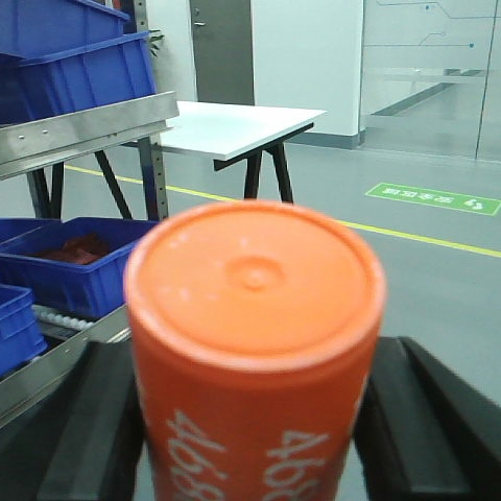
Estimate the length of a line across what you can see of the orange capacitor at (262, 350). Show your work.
Actual size ≈ 3.8 cm
Endpoints: (133, 350), (374, 350)
Size in pixels = 374 − 133 = 241 px
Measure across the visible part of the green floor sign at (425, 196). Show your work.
Actual size ≈ 69.4 cm
Endpoints: (370, 188), (499, 208)
Size in pixels = √((499 − 370)² + (208 − 188)²) = 131 px
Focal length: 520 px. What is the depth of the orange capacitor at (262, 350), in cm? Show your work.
Distance = focal length × actual size ÷ size in pixels = 520 × 3.8 ÷ 241 = 8.2 cm
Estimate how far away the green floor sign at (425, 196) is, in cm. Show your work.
Distance = focal length × actual size ÷ size in pixels = 520 × 69.4 ÷ 131 = 275.5 cm
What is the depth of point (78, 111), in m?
1.24
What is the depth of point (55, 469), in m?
0.07
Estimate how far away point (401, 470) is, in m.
0.08
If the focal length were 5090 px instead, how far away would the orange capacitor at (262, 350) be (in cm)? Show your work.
Distance = focal length × actual size ÷ size in pixels = 5090 × 3.8 ÷ 241 = 80.3 cm
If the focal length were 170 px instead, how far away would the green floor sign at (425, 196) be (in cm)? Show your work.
Distance = focal length × actual size ÷ size in pixels = 170 × 69.4 ÷ 131 = 90.1 cm
